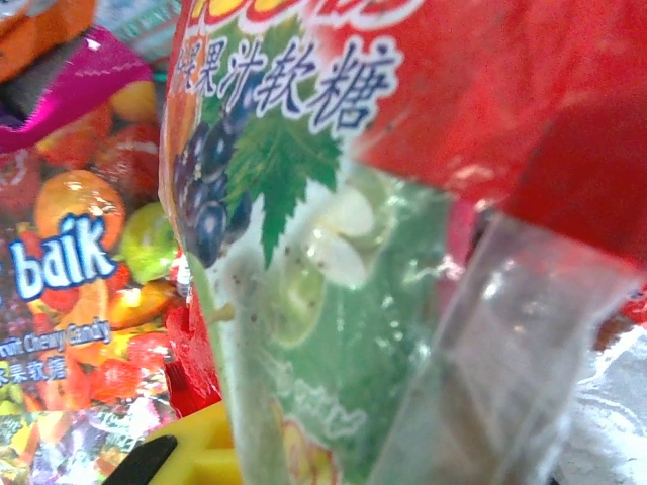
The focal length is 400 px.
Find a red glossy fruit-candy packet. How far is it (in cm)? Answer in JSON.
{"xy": [88, 247], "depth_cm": 18.1}
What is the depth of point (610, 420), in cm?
16.6
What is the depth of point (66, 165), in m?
0.185
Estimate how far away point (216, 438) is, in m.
0.063
